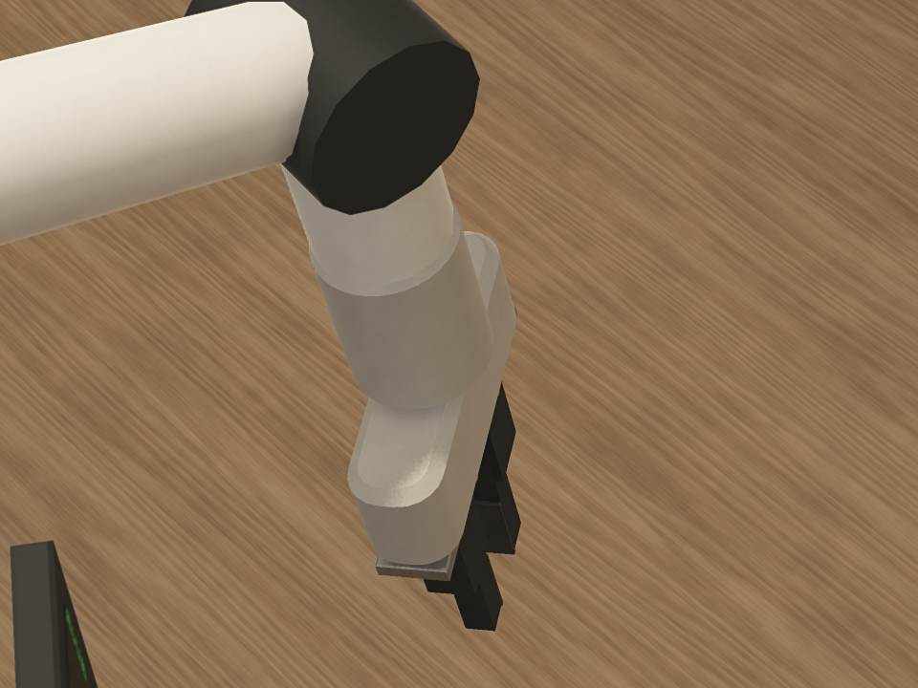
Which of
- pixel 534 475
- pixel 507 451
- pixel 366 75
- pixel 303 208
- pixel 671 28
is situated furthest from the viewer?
pixel 671 28

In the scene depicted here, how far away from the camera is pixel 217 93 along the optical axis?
0.65 meters

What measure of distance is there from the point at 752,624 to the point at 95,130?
1.50 meters

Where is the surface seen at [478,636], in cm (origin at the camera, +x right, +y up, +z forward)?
(1.6, -23.7, 206.3)

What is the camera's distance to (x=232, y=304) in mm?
2282

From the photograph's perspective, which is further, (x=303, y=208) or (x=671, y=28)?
(x=671, y=28)

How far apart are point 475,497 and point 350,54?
258mm

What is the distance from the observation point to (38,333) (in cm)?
227.1

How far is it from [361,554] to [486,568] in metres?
1.25

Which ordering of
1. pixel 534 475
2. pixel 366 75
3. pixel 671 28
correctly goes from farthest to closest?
pixel 671 28, pixel 534 475, pixel 366 75

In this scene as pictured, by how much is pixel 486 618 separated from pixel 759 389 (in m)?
1.34

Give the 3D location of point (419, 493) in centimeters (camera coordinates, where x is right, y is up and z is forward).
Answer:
(-1.2, -4.5, 77.3)

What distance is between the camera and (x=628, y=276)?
2284 millimetres

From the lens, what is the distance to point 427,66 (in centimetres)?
67.6

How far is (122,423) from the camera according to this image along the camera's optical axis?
2207 millimetres

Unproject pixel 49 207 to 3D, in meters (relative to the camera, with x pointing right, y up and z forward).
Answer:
(-0.100, 0.033, 0.620)

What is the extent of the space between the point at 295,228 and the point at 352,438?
0.799 feet

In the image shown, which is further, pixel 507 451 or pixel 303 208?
pixel 507 451

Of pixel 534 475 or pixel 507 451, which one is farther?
pixel 534 475

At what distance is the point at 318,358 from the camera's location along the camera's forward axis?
2241 mm

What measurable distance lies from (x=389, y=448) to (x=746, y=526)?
1365 mm

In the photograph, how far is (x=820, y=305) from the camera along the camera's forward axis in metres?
2.25

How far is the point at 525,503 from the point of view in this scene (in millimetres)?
2140
